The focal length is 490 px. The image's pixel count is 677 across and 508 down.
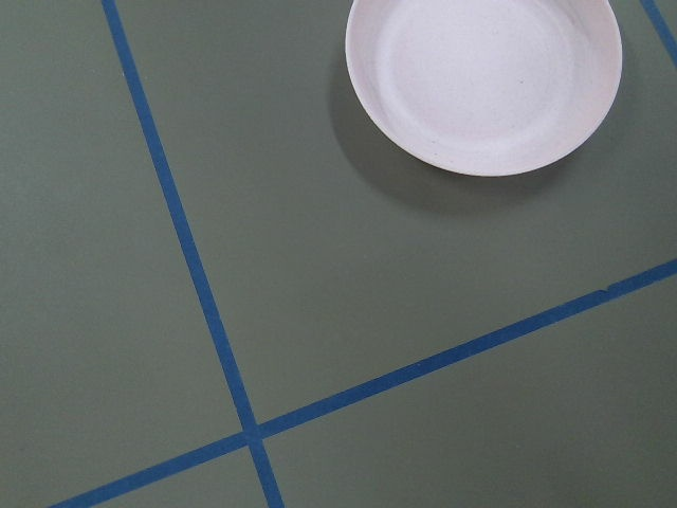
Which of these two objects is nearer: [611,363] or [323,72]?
[611,363]

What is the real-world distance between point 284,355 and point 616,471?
0.790 feet

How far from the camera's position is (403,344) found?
347 millimetres

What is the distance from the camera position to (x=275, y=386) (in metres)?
0.343

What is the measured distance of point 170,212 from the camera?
362mm

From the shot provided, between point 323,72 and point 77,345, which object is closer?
point 77,345

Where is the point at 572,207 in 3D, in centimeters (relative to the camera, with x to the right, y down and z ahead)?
(17.2, -3.5, 36.1)

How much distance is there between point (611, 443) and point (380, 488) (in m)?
0.162

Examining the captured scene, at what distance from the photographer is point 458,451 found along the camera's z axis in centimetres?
33.6

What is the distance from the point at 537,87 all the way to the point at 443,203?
11.4 cm

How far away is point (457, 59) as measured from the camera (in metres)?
0.374

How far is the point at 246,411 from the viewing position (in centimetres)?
34.1

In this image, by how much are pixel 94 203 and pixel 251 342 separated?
0.156m

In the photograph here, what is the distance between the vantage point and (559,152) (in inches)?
13.59

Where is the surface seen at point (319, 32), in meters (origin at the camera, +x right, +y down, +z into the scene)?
(-0.014, -0.175, 0.383)

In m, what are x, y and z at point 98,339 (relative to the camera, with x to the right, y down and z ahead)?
(-0.170, 0.059, 0.348)

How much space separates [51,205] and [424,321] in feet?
0.942

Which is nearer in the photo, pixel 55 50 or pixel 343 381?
pixel 343 381

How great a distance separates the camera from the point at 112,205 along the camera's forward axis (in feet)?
1.191

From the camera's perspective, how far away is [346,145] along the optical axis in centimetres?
36.9

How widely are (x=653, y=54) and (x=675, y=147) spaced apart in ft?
0.251
